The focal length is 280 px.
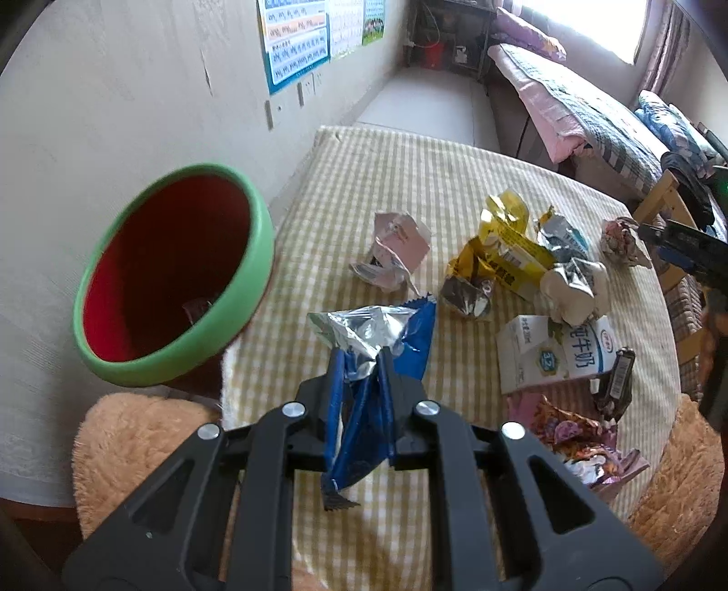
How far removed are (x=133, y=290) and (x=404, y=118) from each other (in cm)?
138.6

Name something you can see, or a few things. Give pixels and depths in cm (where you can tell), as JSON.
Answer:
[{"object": "checked tablecloth", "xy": [410, 173], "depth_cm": 30.2}, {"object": "dark wrapper", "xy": [617, 382]}, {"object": "milk carton", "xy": [555, 355], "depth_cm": 16.0}, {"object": "pink wrapper", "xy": [396, 255], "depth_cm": 19.5}, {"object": "purple wrapper", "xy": [578, 441], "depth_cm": 11.9}]

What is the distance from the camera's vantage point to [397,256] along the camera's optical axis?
0.19m

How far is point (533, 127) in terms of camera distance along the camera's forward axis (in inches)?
25.86

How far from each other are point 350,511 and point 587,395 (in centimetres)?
21.9

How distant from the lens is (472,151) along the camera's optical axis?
0.34 m

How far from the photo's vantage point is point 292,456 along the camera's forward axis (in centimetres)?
6.3

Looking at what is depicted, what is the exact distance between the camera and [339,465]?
97 mm

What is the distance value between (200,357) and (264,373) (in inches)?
1.92

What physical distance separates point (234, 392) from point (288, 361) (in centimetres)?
4.7

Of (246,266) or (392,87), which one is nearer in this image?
(246,266)

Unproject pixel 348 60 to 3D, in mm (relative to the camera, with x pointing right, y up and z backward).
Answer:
(-59, 936, -887)

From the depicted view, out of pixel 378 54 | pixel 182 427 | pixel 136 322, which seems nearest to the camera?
pixel 182 427

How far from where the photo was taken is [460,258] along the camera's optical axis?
20.9 cm

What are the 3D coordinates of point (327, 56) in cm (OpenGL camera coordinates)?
(-12.0, 79.3, -72.4)

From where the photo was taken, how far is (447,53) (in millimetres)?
1688

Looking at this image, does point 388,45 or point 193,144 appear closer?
point 193,144

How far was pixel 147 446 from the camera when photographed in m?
0.10
